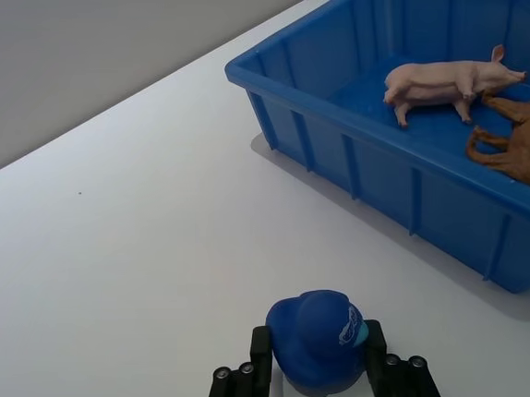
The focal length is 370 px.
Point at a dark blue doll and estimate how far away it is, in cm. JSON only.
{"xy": [319, 330], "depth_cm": 15.0}
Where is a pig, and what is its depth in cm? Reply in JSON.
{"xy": [444, 82], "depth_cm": 25.2}
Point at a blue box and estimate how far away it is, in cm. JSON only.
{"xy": [312, 78], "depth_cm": 29.6}
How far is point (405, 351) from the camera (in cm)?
17.7
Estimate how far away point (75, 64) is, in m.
0.394
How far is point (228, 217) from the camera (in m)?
0.262
